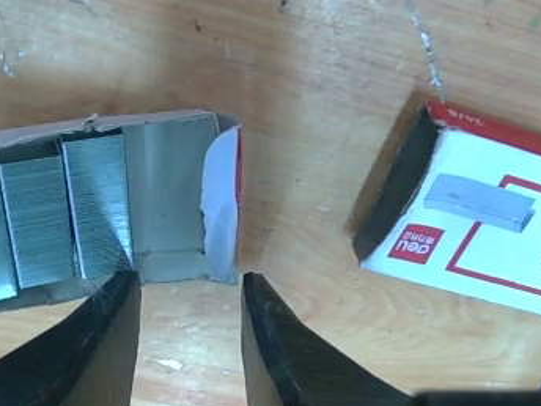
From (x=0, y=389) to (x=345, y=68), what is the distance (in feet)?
0.302

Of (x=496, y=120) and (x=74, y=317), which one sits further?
(x=496, y=120)

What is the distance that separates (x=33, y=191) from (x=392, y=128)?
0.079 m

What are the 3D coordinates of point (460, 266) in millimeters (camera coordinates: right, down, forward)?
(44, 15, 146)

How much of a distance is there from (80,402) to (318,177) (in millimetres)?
82

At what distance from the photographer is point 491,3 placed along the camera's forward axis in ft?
0.420

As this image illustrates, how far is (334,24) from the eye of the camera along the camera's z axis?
0.127 metres

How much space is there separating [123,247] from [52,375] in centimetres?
5.2

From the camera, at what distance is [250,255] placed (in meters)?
0.155

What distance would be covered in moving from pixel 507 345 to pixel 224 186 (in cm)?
9.9

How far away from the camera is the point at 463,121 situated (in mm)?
131

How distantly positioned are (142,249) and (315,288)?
0.050 metres

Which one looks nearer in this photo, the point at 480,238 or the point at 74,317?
the point at 74,317

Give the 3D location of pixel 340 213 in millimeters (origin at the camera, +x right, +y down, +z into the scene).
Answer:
(17, 3, 150)

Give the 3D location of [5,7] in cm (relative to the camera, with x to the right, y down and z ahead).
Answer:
(-5.3, -3.9, 11.9)

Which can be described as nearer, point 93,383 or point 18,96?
point 93,383

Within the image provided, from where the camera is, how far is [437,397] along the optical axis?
0.115ft

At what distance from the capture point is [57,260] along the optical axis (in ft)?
0.419

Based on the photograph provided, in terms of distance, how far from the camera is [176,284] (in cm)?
15.7

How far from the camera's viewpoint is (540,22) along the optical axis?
0.430ft

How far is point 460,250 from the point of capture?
144 mm

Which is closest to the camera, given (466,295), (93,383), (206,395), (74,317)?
(93,383)

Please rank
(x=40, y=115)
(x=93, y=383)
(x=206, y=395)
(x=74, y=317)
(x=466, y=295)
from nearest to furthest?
1. (x=93, y=383)
2. (x=74, y=317)
3. (x=40, y=115)
4. (x=466, y=295)
5. (x=206, y=395)
